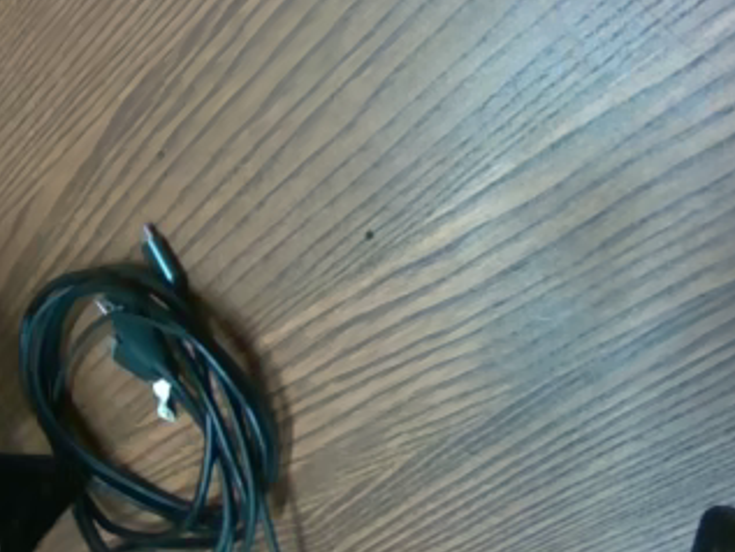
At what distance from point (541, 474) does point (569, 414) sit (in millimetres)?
26

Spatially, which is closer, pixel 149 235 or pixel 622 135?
pixel 622 135

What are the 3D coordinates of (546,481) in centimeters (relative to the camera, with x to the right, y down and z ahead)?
(6.5, 7.5, 28.1)

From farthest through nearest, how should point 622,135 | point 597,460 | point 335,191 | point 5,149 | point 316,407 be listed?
1. point 5,149
2. point 316,407
3. point 335,191
4. point 597,460
5. point 622,135

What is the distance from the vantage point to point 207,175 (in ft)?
1.03

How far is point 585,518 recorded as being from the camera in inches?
10.92

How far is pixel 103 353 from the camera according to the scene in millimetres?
357

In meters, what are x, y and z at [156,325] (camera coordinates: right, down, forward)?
(-0.091, 0.021, 0.321)

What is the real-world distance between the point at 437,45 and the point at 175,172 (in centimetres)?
12.6

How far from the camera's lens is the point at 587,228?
0.26 meters

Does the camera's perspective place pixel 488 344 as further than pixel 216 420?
No

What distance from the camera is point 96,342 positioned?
35.7 cm

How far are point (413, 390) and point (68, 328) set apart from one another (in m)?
0.18

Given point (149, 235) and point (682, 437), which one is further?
point (149, 235)

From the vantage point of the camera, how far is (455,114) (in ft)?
0.88

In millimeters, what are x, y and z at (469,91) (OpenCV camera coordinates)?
(35, -64, 264)

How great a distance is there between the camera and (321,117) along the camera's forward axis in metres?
0.29

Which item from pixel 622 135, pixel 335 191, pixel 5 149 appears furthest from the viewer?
pixel 5 149

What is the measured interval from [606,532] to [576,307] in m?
0.08

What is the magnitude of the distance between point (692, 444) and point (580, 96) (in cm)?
12.2

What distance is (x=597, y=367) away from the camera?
26.5cm

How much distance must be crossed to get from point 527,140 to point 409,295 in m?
0.07

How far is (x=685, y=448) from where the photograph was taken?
10.20 inches
